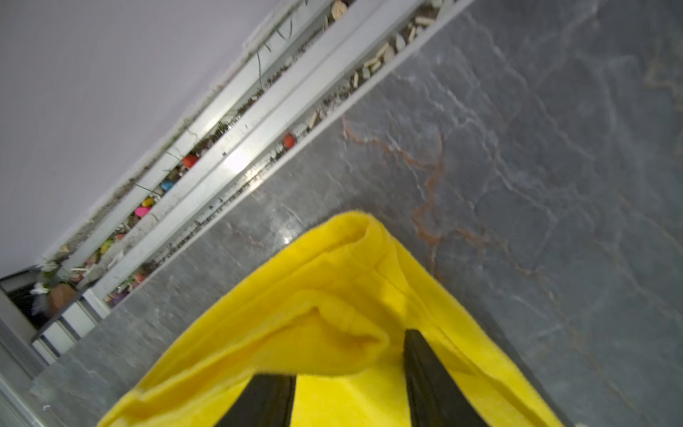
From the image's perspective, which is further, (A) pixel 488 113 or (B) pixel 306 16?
(B) pixel 306 16

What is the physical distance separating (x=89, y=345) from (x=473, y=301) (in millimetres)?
220

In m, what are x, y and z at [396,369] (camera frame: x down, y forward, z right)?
(0.060, 0.098, 0.021)

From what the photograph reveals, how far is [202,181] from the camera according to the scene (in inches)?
5.11

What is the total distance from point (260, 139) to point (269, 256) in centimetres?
5.3

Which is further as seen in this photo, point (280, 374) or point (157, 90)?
point (157, 90)

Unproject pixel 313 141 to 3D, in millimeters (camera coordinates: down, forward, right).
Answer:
(-26, 97, -13)

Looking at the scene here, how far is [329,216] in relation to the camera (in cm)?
10.3

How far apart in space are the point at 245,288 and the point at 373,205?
0.218 feet

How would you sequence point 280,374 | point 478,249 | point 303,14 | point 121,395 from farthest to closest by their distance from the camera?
point 121,395 > point 303,14 > point 478,249 > point 280,374

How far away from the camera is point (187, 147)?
0.159 m

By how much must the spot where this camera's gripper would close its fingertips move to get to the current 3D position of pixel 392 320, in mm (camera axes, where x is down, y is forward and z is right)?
(-10, 2, 20)

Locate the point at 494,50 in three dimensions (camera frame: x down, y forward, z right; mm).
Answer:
(-50, 81, 50)

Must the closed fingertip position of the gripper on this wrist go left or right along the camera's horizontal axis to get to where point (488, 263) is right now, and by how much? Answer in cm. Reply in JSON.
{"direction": "right", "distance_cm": 5.8}

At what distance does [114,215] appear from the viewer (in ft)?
0.600

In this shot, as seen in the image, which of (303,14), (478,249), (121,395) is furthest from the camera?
(121,395)

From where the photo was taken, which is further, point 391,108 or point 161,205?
point 161,205

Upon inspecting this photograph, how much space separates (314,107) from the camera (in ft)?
0.378

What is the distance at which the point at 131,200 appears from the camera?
0.580 ft

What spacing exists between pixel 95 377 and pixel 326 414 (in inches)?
6.11

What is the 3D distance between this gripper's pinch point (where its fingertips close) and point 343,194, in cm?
5.8

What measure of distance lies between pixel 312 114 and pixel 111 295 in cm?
17.9

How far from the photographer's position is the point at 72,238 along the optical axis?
0.192 metres

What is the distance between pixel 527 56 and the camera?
3.13 inches

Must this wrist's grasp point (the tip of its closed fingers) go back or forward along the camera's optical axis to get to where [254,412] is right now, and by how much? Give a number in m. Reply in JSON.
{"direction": "back", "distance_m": 0.035}

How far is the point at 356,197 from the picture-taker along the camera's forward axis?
9.9cm

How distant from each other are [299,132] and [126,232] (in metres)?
0.169
